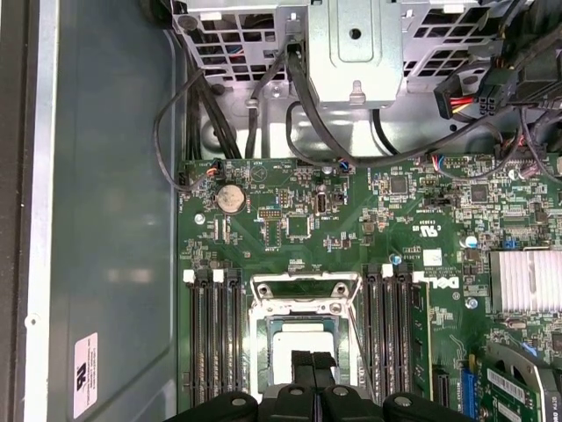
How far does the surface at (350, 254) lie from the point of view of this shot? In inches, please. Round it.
Roughly 10 inches.
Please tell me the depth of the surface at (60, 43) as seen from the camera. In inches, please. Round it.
5 inches from the camera.
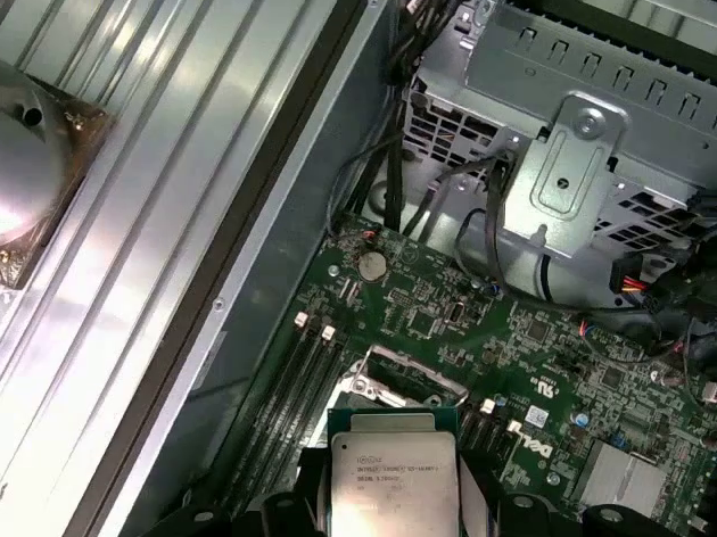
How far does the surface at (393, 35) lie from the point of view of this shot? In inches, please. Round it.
Roughly 10 inches.
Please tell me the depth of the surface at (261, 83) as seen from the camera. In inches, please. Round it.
15 inches from the camera.
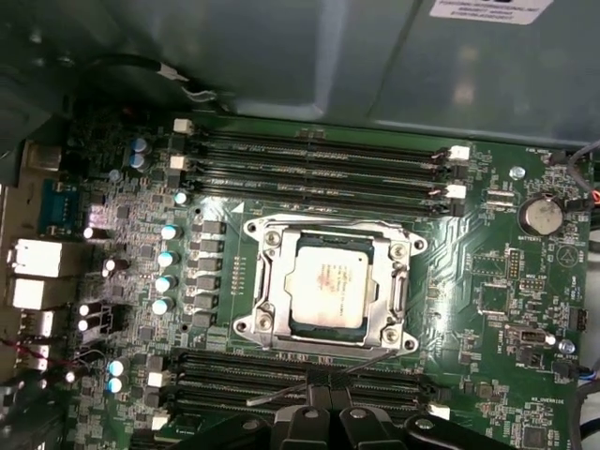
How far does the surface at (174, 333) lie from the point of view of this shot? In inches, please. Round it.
Roughly 8 inches.
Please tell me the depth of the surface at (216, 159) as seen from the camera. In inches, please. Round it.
8 inches from the camera.
